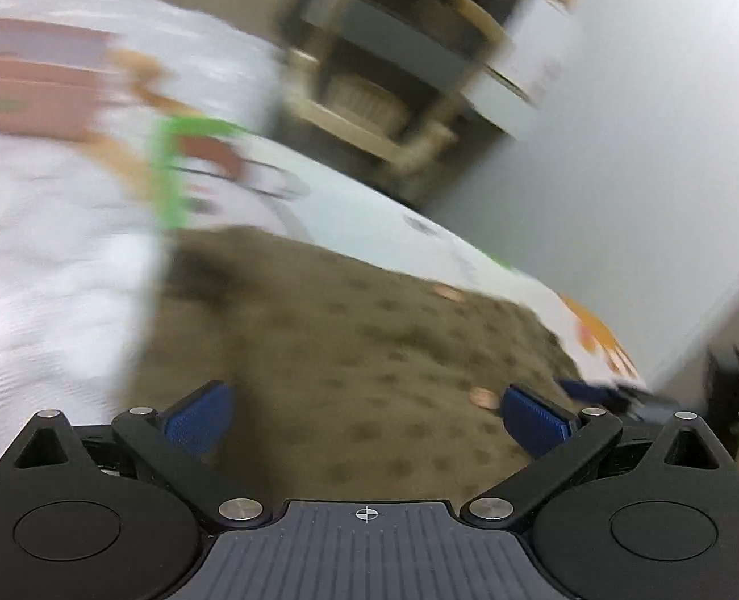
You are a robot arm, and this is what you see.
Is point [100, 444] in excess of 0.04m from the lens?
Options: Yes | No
Yes
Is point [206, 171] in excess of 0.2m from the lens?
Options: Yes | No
Yes
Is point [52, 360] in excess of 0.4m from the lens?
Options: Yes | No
No
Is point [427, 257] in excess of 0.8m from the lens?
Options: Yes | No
No
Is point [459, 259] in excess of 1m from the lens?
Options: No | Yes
No
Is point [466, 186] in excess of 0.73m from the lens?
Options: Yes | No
Yes
